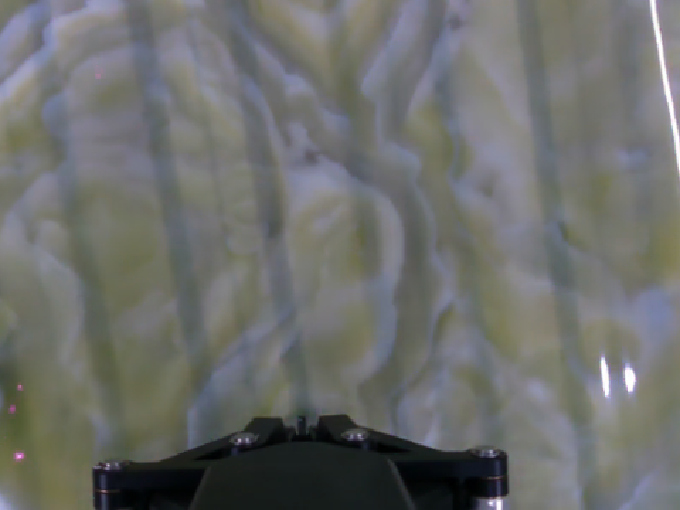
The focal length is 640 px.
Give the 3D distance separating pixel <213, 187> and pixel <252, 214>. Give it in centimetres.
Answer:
2.0
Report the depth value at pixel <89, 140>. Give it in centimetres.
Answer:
26.1
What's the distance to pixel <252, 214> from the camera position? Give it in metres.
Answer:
0.270
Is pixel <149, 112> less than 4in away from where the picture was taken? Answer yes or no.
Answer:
No.
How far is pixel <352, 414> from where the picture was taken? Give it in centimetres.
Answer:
27.9
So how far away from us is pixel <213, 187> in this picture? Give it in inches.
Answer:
10.5
